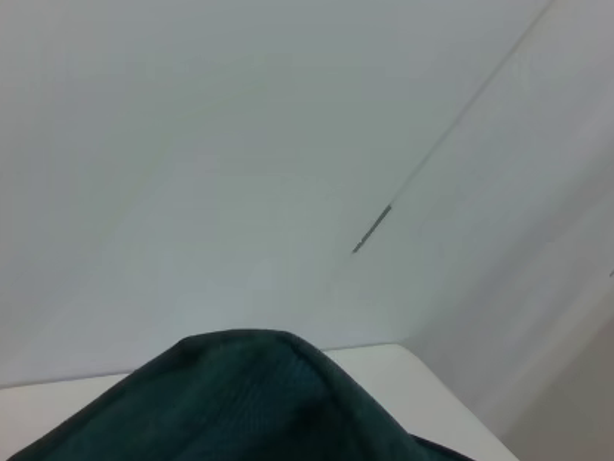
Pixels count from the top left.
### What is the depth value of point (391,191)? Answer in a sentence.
Point (391,191) sits 61.0 cm from the camera.

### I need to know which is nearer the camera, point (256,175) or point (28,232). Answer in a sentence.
Comparing point (256,175) with point (28,232), the nearer to the camera is point (28,232).

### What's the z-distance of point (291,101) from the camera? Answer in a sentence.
The z-distance from the camera to point (291,101) is 45.2 cm.

